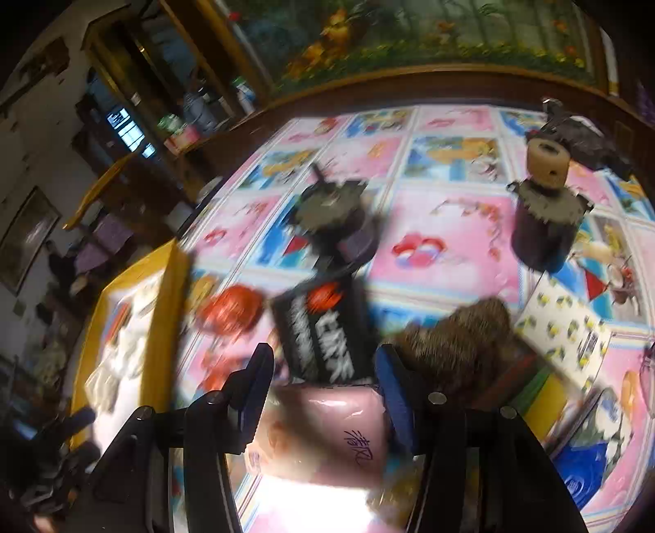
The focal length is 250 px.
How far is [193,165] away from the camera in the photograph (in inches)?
70.68

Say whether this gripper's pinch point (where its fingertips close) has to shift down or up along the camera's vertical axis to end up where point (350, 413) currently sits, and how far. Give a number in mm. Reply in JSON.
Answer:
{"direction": "down", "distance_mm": 18}

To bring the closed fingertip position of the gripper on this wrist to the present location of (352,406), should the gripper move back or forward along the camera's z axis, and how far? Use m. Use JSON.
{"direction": "back", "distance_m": 0.032}

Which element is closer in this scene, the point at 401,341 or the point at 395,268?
the point at 401,341

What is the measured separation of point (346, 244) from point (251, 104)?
1.54m

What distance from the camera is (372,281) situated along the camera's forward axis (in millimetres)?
210

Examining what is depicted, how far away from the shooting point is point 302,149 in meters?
0.44

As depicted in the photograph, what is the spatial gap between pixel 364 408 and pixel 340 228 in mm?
132

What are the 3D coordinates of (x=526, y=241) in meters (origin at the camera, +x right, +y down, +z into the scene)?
(0.154, -0.032, 0.143)

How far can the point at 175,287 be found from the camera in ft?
0.97

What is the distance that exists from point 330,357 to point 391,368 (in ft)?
0.19

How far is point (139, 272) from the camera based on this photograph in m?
0.35

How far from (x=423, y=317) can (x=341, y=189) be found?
0.12 m

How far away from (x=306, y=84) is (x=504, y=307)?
4.605 ft

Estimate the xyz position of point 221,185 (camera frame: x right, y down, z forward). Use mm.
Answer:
(-219, -211, 482)

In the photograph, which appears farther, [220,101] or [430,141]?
[220,101]

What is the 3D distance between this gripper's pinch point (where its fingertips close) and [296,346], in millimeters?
38

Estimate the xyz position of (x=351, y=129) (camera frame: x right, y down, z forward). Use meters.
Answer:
(0.054, -0.300, 0.424)

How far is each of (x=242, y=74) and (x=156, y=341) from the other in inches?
60.14

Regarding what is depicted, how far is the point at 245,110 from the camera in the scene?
124.4 centimetres

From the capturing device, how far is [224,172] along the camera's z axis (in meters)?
1.59

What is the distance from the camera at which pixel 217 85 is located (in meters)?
1.10

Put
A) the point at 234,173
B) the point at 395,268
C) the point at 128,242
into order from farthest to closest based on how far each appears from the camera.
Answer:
the point at 128,242 > the point at 234,173 > the point at 395,268

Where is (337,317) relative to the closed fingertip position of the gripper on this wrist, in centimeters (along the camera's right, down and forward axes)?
(0.8, -1.4, 3.2)

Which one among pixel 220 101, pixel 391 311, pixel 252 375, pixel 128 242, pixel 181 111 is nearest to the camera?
pixel 252 375

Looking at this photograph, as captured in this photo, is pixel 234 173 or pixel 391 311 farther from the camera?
pixel 234 173

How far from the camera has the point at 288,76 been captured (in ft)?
3.39
